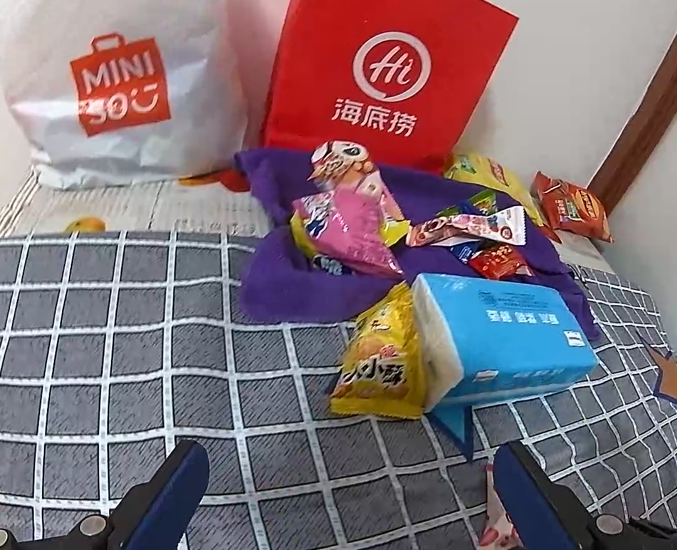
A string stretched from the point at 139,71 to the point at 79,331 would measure 226 millimetres.
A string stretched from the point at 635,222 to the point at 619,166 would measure 123 millimetres.
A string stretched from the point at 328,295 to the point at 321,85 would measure 243 millimetres.
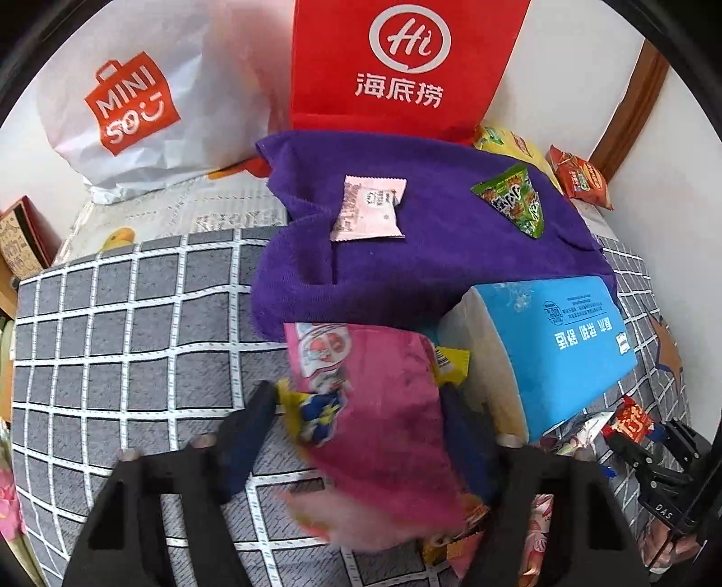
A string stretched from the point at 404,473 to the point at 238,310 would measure 132 millimetres.
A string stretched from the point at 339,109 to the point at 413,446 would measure 304 millimetres.
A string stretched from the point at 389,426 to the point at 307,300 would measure 75 millimetres.
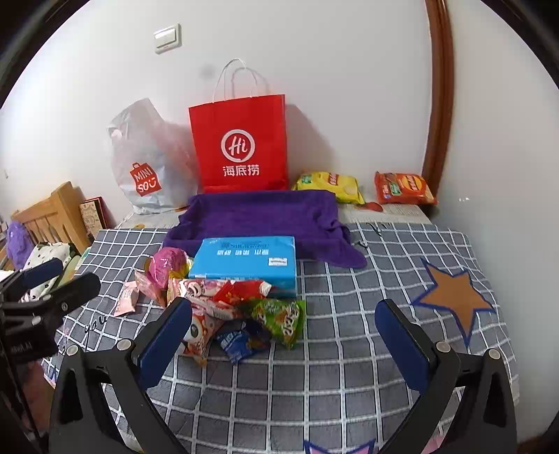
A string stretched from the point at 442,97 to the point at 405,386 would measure 715 millimetres.
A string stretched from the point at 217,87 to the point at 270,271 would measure 517 millimetres.
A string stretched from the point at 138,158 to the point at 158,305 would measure 377 millimetres.
